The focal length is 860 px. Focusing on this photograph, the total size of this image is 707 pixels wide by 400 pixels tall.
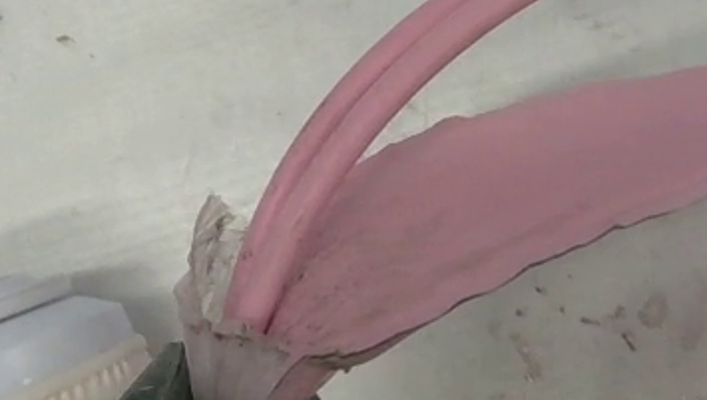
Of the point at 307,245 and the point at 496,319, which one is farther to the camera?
the point at 496,319

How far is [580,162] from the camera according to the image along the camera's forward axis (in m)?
0.130

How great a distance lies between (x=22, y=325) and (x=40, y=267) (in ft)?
0.218

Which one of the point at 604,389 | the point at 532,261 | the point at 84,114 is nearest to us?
the point at 532,261

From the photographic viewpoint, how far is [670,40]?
0.262 m

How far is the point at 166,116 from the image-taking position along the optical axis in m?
0.284

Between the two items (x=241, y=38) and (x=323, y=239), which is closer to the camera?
(x=323, y=239)

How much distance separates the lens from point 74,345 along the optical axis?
0.230m

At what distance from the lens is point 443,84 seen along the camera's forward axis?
0.271 metres

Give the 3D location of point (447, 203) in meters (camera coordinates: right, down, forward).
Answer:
(0.013, 0.001, 0.126)

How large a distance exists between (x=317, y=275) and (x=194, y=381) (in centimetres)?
2.2

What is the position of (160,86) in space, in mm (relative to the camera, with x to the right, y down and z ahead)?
(-64, -37, 284)

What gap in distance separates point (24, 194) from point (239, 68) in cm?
8.7

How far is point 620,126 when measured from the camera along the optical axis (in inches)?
5.36

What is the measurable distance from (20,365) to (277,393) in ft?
0.449

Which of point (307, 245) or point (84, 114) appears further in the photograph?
point (84, 114)

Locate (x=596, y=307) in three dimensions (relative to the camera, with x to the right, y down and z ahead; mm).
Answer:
(72, 32, 263)

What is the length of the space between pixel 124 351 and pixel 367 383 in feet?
0.257

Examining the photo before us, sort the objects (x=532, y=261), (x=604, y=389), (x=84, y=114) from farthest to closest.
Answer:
(x=84, y=114) > (x=604, y=389) > (x=532, y=261)

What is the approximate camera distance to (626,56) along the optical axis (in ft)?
0.865

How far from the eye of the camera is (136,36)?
0.938ft

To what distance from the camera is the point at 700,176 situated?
127 millimetres
